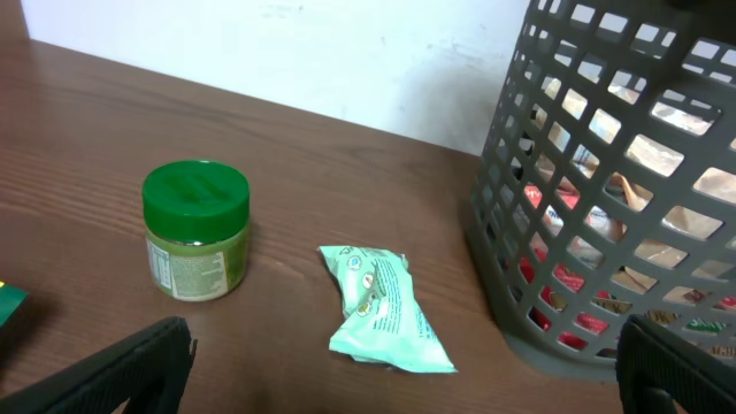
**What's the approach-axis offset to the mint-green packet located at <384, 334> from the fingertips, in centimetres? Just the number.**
11.0

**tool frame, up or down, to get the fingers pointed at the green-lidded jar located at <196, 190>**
down

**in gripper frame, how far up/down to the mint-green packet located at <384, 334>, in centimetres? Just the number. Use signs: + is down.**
10.7

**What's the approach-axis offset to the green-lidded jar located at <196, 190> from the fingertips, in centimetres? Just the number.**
15.2

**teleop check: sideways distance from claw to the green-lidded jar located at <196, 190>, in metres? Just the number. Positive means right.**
-0.114

